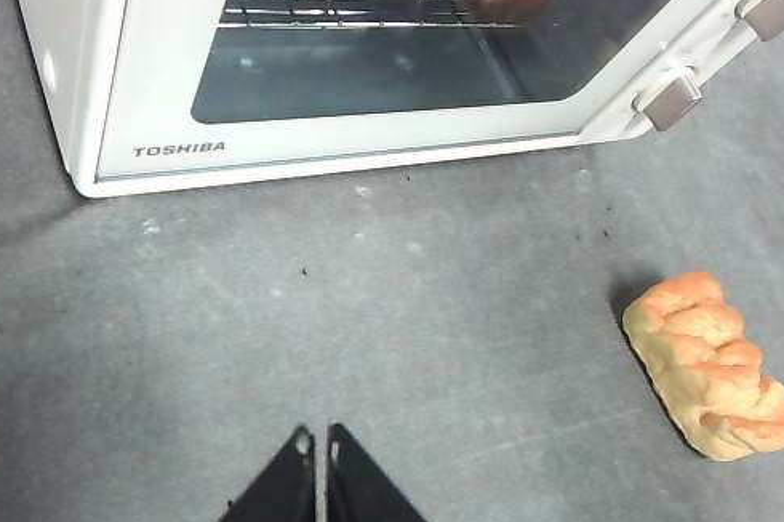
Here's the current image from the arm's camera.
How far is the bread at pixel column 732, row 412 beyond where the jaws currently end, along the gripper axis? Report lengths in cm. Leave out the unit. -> 21.7
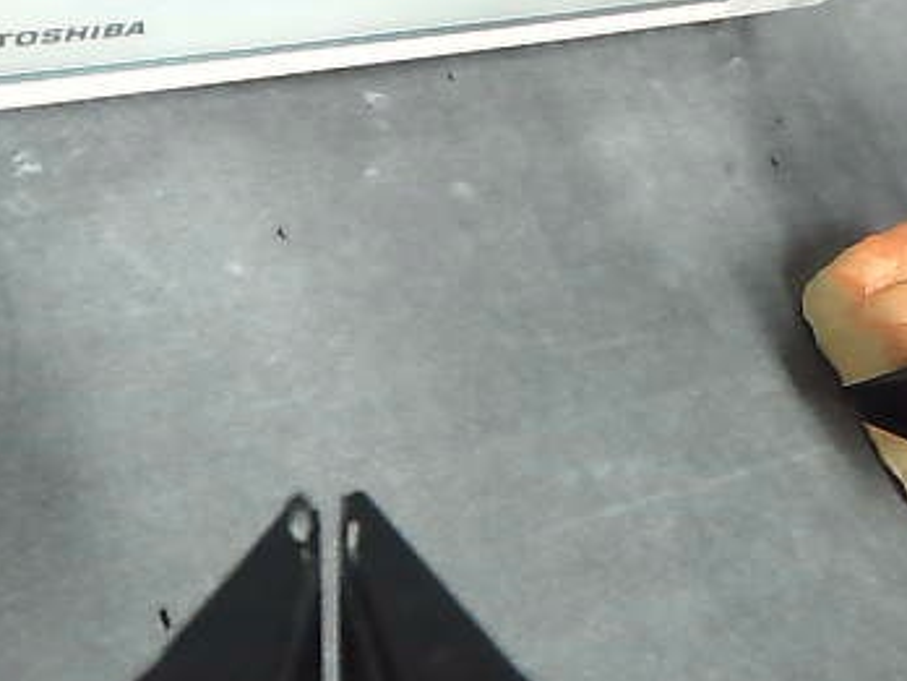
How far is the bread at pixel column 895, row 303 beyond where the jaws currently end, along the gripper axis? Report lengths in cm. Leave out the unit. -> 25.6
